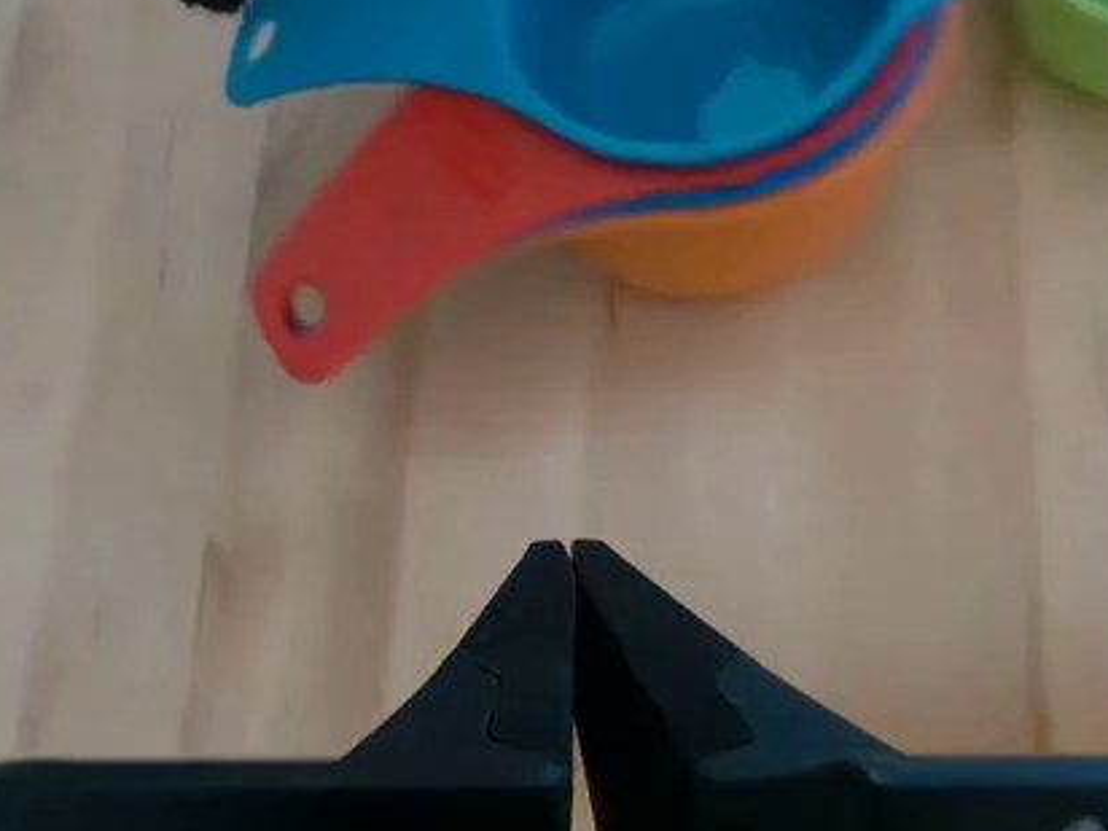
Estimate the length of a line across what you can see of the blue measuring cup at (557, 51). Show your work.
Physical span ≈ 12.4 cm
Edge pixels: (232, 51), (888, 51)
Span in the image = 888 - 232 = 656 px
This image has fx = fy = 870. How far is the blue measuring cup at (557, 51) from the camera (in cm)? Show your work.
Depth = focal length · physical span / span in the image = 870 · 12.4 / 656 = 16.4 cm
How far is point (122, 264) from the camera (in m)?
0.241
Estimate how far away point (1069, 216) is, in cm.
18.5
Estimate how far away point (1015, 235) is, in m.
0.187
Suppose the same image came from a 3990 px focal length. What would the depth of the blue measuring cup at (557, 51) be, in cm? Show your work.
Depth = focal length · physical span / span in the image = 3990 · 12.4 / 656 = 75.4 cm
